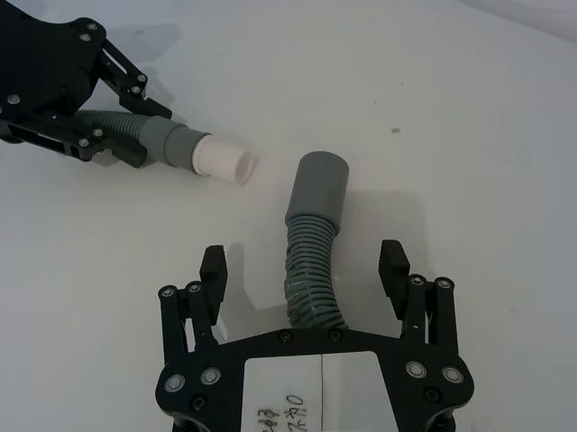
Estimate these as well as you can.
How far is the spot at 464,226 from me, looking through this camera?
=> The camera is 191 millimetres from the spot at 464,226.
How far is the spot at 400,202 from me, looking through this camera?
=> The camera is 206 millimetres from the spot at 400,202.
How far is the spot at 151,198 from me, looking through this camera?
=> The camera is 238 millimetres from the spot at 151,198.
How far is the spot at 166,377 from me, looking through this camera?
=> The camera is 105 millimetres from the spot at 166,377.
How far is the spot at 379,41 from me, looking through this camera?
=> The camera is 276 millimetres from the spot at 379,41.
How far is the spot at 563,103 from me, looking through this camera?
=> The camera is 222 millimetres from the spot at 563,103.
